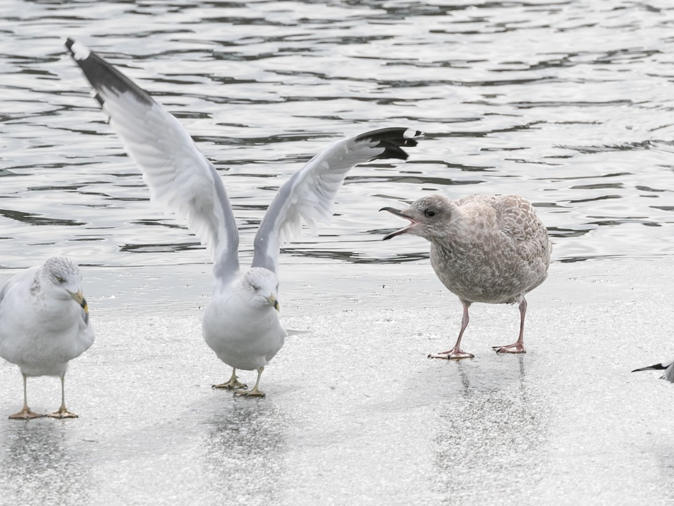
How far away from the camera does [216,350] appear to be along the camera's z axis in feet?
39.2

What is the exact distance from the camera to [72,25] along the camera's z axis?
1501 inches

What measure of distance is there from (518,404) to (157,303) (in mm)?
4358

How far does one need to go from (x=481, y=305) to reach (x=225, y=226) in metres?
3.35

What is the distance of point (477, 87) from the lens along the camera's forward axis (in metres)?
31.8

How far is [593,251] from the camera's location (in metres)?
19.0

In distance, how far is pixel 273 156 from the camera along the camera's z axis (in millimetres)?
25187

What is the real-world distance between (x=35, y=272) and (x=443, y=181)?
1253 centimetres

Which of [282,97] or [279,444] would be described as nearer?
[279,444]

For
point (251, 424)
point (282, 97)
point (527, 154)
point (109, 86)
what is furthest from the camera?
point (282, 97)

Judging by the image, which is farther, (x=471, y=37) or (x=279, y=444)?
(x=471, y=37)

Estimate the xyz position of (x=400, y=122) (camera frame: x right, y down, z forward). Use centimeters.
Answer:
(73, -151, 2766)

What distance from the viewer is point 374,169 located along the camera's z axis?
25.5m

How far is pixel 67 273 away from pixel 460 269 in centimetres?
372

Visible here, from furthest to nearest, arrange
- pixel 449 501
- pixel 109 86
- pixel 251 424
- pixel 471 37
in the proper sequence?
pixel 471 37, pixel 109 86, pixel 251 424, pixel 449 501

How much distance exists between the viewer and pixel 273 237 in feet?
43.5

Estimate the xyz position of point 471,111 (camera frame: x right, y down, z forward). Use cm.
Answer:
(166, -175, 2953)

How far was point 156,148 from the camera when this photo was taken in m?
13.5

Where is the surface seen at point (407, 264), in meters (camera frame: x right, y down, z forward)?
(0.55, 0.09, 18.63)

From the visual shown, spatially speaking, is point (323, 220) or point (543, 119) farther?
point (543, 119)

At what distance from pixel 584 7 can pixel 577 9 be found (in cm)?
57

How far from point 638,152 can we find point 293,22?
14490 millimetres

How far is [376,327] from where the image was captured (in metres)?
14.3
